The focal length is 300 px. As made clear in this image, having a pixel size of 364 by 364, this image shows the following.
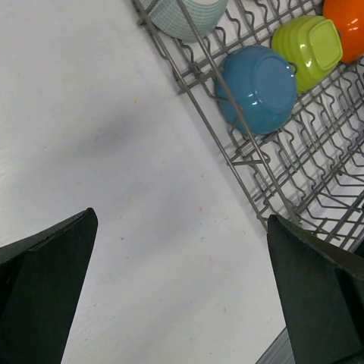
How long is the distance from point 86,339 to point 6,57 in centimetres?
28.8

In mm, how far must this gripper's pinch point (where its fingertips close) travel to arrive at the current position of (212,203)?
237

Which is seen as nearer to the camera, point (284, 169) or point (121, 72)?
point (121, 72)

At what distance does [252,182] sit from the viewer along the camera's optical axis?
410 millimetres

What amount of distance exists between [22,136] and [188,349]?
1.027 ft

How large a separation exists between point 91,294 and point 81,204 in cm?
9.7

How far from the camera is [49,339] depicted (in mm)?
104

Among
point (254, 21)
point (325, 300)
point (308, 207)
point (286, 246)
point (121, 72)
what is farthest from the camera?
point (308, 207)

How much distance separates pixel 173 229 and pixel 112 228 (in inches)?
2.91

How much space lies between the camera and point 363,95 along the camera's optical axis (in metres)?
0.515

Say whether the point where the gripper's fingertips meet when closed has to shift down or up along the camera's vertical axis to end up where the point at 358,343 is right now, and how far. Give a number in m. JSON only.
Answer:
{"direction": "down", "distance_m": 0.019}

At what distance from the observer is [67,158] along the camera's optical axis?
30.0 cm

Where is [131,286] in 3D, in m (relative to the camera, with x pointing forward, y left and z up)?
(0.335, 0.056, -0.117)

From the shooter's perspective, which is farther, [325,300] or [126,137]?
[126,137]

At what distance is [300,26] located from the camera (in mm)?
391

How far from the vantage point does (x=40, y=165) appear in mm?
289

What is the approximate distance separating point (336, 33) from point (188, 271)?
382 millimetres

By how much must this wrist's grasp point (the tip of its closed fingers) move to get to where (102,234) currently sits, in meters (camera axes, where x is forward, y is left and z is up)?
(0.168, 0.084, -0.037)

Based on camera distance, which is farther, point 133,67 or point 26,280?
point 133,67

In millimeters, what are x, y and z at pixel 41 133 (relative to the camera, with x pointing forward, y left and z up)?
(288, 134, 47)

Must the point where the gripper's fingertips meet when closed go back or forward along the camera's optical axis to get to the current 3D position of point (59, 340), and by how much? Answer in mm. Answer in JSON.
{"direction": "back", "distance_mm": 38}

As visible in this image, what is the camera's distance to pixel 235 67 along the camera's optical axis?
1.135 feet

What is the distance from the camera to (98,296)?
318 mm

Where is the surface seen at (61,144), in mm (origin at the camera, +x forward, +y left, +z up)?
(297, 118, 37)

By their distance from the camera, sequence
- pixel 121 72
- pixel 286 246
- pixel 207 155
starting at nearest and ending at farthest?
1. pixel 286 246
2. pixel 121 72
3. pixel 207 155

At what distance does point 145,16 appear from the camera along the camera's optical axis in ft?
0.979

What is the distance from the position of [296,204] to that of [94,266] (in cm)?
30.6
